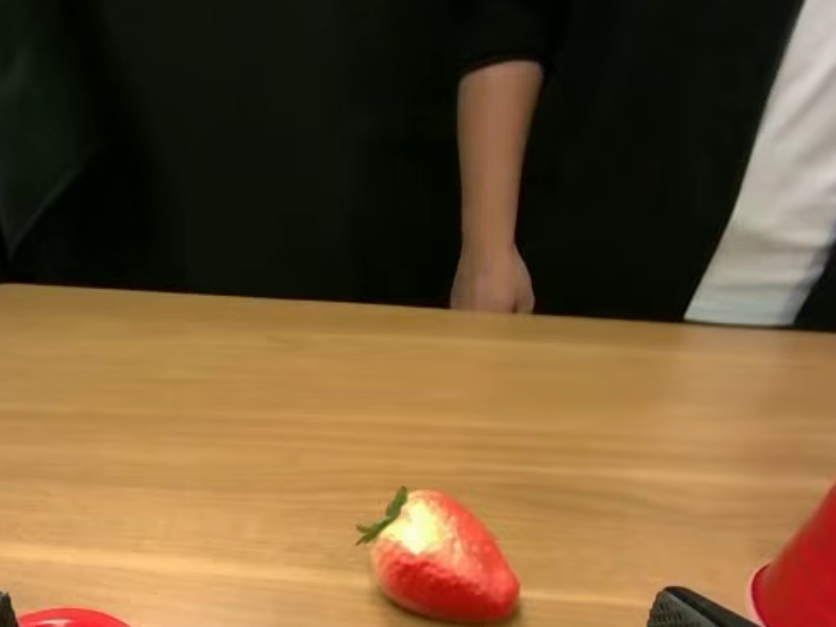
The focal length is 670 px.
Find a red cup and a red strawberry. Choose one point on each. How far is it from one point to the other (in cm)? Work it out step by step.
Red cup: pixel (809, 590), depth ≈ 31.0 cm
Red strawberry: pixel (440, 564), depth ≈ 31.2 cm
Difference across the image ≈ 17.5 cm
Depth difference = 31.2 - 31.0 = 0.2 cm
Straight-line distance = √(difference across the image² + depth difference²) = √(17.5² + 0.2²) = 17.5 cm
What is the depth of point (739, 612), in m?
0.341
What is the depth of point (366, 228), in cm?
66.2
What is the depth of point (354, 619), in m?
0.331
